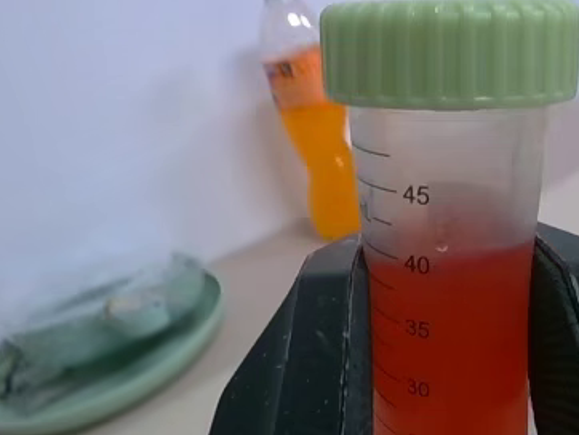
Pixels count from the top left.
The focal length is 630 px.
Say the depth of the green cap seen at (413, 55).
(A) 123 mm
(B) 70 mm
(B) 70 mm
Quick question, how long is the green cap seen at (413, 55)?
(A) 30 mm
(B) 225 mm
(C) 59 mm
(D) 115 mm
(A) 30 mm
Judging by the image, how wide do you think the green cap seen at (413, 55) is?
12 mm
